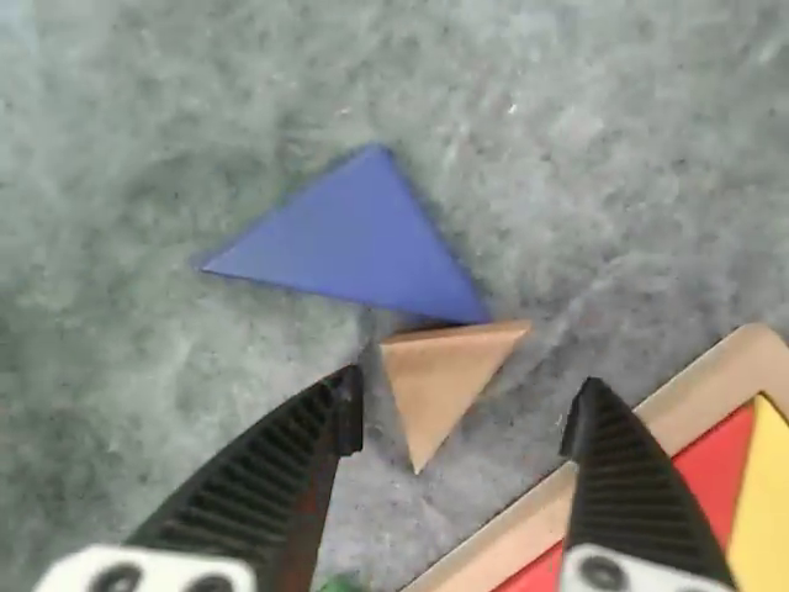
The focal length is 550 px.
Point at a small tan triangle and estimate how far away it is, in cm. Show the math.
Position in the image: (438, 373)
Endpoints: (393, 336), (475, 399)
Size in the image = sqrt((475 - 393)^2 + (399 - 336)^2) = 103 px
True size ≈ 2.3 cm
Depth = focal length * true size / size in the image = 550 * 2.3 / 103 = 12.3 cm
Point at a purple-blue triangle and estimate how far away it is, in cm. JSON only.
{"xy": [350, 241], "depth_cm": 11.8}
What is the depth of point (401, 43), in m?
0.12
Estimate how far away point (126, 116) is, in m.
0.12
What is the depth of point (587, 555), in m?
0.07
